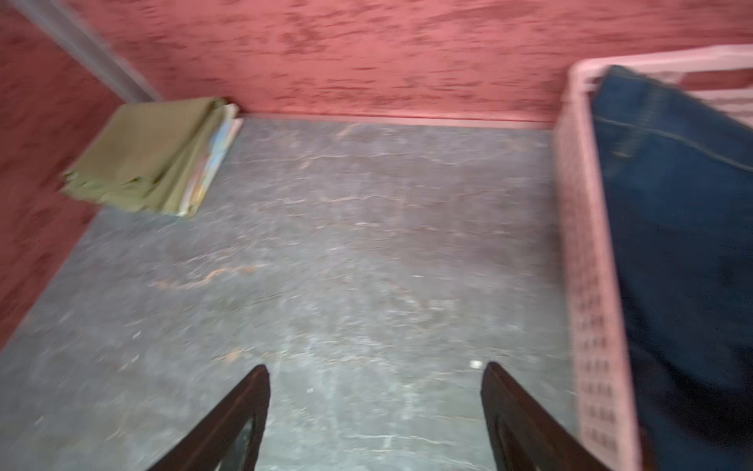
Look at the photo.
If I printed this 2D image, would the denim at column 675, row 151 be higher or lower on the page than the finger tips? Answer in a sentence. In the 2D image, the denim at column 675, row 151 appears higher than the finger tips.
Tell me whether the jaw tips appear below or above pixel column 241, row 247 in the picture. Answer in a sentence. In the picture, the jaw tips are below pixel column 241, row 247.
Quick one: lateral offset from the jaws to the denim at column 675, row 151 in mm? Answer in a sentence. The horizontal offset in the image from the tool tip to the denim at column 675, row 151 is 278 millimetres to the right.
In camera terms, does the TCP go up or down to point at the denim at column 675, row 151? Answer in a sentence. In my own camera frame, to point at the denim at column 675, row 151 I have to go up.
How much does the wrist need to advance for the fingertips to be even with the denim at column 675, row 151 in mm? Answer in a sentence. Along the tool axis, the denim at column 675, row 151 sits beyond the tool tip by 177 millimetres.
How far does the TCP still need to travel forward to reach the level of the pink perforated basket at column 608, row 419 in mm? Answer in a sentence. The forward offset of the pink perforated basket at column 608, row 419 from the gripper's fingertips along the gripper's axis is 43 millimetres.
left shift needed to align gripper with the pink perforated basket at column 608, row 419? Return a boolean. false
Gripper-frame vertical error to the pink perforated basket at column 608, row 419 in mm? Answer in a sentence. On the wrist cam picture, the pink perforated basket at column 608, row 419 is away from where the fingers aim, vertically, by 102 millimetres down.
